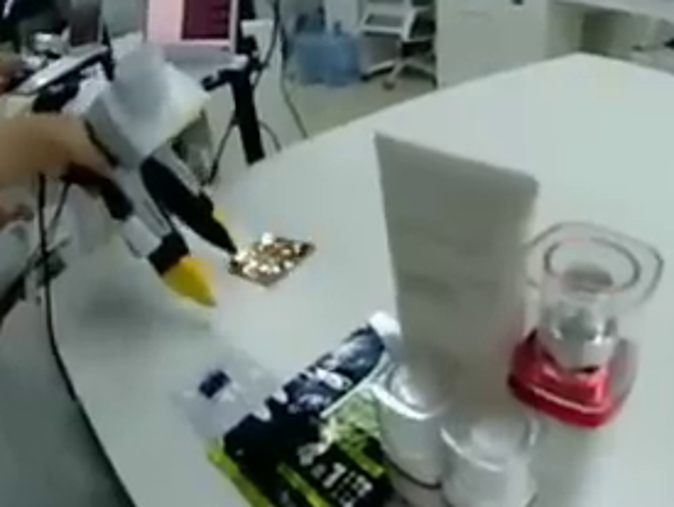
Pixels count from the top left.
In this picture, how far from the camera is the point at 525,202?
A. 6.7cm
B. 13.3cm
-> B.
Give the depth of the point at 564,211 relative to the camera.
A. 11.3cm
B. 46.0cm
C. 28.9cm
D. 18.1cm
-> B.
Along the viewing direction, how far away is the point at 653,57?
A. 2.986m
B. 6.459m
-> A.
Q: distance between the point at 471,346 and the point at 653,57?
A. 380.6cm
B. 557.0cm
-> A.
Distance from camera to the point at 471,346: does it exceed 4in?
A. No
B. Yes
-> B.
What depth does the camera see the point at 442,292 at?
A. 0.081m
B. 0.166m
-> B.
